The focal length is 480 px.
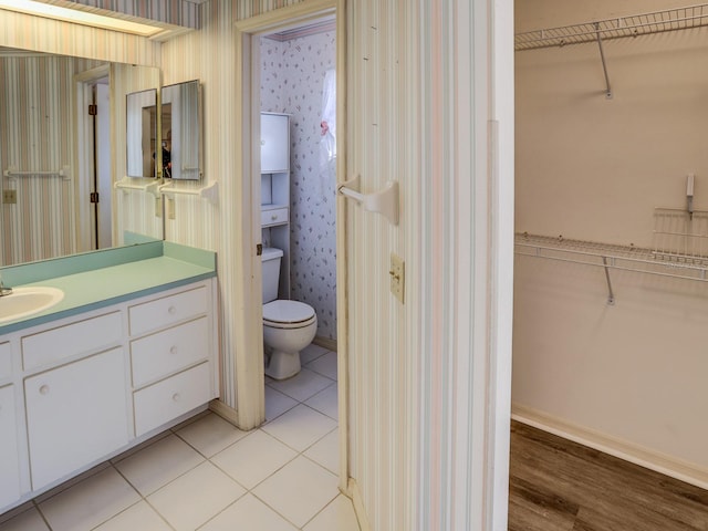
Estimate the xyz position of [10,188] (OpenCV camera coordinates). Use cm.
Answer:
(-150, -34, 208)

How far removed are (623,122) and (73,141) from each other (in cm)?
255

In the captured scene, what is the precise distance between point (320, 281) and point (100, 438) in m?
1.86

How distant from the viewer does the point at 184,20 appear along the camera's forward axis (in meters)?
2.36

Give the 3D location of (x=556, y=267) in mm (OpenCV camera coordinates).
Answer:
(1016, 8, 2379)

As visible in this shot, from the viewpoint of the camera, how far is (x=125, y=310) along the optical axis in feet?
6.93

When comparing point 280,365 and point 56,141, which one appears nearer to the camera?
point 56,141

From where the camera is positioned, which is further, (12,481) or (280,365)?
(280,365)

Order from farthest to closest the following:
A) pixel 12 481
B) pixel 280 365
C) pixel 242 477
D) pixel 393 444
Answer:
pixel 280 365 > pixel 242 477 > pixel 12 481 > pixel 393 444

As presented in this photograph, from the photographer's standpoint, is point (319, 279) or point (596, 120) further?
point (319, 279)

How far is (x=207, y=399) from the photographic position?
2.56m

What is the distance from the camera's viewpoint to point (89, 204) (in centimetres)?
240

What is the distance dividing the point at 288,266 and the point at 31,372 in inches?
81.1

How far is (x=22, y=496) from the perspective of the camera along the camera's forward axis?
182 centimetres

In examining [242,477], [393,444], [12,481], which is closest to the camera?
[393,444]

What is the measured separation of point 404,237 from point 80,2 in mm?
1857

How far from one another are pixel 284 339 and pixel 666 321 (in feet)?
6.68

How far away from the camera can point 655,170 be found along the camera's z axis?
79.7 inches

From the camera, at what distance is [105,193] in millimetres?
2471

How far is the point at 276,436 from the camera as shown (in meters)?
2.49

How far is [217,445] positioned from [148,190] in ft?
4.62

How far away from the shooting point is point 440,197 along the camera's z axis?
0.88m

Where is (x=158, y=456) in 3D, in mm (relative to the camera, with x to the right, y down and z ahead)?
(-950, 928, 2312)
